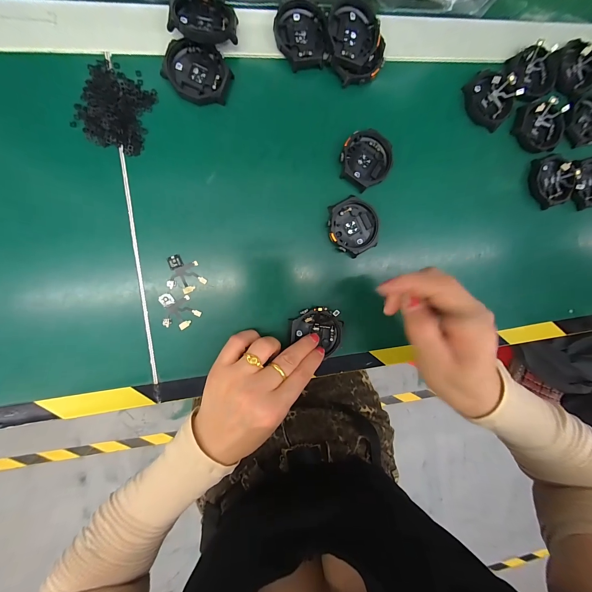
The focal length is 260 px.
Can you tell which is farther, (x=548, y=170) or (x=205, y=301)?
(x=548, y=170)

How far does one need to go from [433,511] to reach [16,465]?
5.363 feet

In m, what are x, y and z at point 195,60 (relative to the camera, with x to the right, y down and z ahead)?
(-0.088, -0.205, 0.231)

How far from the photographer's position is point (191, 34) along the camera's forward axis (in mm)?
216

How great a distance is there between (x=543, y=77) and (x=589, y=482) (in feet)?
1.30

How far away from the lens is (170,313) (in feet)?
0.78

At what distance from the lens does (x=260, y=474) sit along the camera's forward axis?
34.3 centimetres

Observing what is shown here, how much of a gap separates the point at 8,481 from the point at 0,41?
4.695 ft

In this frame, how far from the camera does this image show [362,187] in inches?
10.07

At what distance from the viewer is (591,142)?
0.969 feet

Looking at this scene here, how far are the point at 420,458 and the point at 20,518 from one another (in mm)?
1621

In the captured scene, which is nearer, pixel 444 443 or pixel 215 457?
pixel 215 457

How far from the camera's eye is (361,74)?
9.63 inches

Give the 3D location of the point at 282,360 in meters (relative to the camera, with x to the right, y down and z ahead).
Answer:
(-0.011, 0.053, 0.217)

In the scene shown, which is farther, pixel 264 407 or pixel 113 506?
pixel 113 506

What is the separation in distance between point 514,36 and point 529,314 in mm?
558

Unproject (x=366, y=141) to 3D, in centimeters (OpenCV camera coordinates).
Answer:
(6.8, -14.9, 25.5)

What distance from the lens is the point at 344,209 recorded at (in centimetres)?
25.4

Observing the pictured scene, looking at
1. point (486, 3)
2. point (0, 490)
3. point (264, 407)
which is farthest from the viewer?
point (0, 490)

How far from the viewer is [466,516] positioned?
121.1 centimetres

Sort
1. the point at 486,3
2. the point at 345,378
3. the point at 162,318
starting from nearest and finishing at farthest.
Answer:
the point at 162,318 < the point at 486,3 < the point at 345,378

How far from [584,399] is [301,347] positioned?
2.304 feet

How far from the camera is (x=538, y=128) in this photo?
11.46 inches
